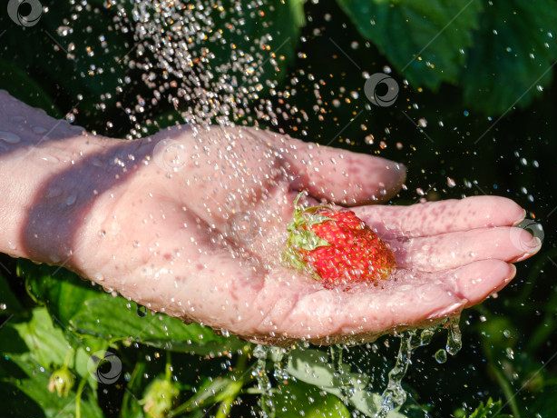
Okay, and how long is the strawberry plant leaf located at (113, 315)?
around 3.1 inches
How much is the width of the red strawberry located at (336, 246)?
Something like 1.0 inches.
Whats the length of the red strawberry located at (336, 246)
Maybe 1.5 inches.
